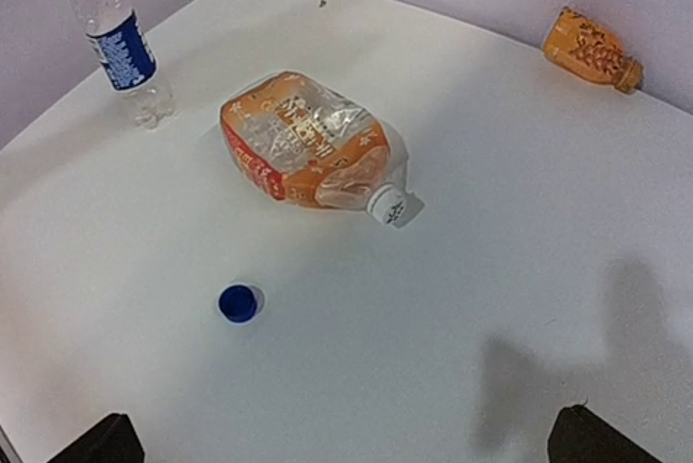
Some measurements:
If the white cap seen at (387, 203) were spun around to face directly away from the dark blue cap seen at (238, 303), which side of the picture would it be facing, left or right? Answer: right
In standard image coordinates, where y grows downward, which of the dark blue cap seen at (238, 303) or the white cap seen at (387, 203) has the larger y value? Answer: the dark blue cap
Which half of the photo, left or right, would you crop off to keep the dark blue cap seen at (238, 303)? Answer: right
